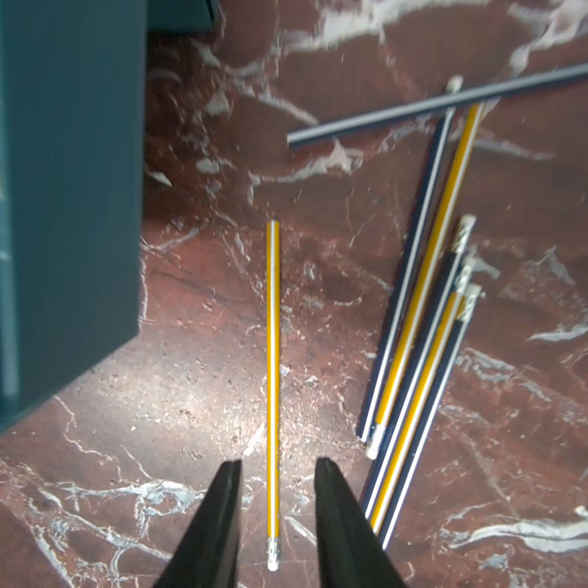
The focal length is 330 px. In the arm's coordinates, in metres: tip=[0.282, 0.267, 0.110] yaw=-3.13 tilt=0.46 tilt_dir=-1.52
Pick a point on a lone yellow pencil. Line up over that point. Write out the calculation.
Lone yellow pencil: at (273, 381)
Spot straight below the gripper: (281, 382)
Gap right in the image ≈ -0.005 m
Gap up in the image ≈ 0.001 m
Image right, in the arm's axes = (cos(yaw), sin(yaw)) = (cos(-3.13), sin(-3.13)) = (-1.000, -0.012)
Image up, in the arm's axes = (-sin(yaw), cos(yaw)) = (0.012, -1.000)
Move = gap right × image right + gap up × image up = -0.005 × (-1.000, -0.012) + 0.001 × (0.012, -1.000) = (0.005, -0.001) m
Goal = tip + move = (0.282, 0.267) + (0.005, -0.001) = (0.287, 0.266) m
Length of the move = √(0.005² + (-0.001)²) = 0.005 m
Already lined up (within 0.02 m)? 0.005 < 0.02, so yes
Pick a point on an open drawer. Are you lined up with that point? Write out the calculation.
Open drawer: at (69, 204)
Spot straight below the gripper: (281, 382)
Gap right in the image ≈ -0.047 m
Gap up in the image ≈ 0.069 m
Image right, in the arm's axes = (cos(yaw), sin(yaw)) = (cos(-3.13), sin(-3.13)) = (-1.000, -0.012)
Image up, in the arm's axes = (-sin(yaw), cos(yaw)) = (0.012, -1.000)
Move = gap right × image right + gap up × image up = -0.047 × (-1.000, -0.012) + 0.069 × (0.012, -1.000) = (0.048, -0.068) m
Goal = tip + move = (0.282, 0.267) + (0.048, -0.068) = (0.330, 0.199) m
Length of the move = √(0.048² + (-0.068)²) = 0.083 m
Lined up (within 0.02 m)? 0.083 ≥ 0.02, so no
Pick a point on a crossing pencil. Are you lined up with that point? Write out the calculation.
Crossing pencil: at (466, 98)
Spot straight below the gripper: (281, 382)
Gap right in the image ≈ 0.098 m
Gap up in the image ≈ 0.145 m
Image right, in the arm's axes = (cos(yaw), sin(yaw)) = (cos(-3.13), sin(-3.13)) = (-1.000, -0.012)
Image up, in the arm's axes = (-sin(yaw), cos(yaw)) = (0.012, -1.000)
Move = gap right × image right + gap up × image up = 0.098 × (-1.000, -0.012) + 0.145 × (0.012, -1.000) = (-0.096, -0.146) m
Goal = tip + move = (0.282, 0.267) + (-0.096, -0.146) = (0.186, 0.121) m
Length of the move = √((-0.096)² + (-0.146)²) = 0.175 m
Lined up (within 0.02 m)? 0.175 ≥ 0.02, so no
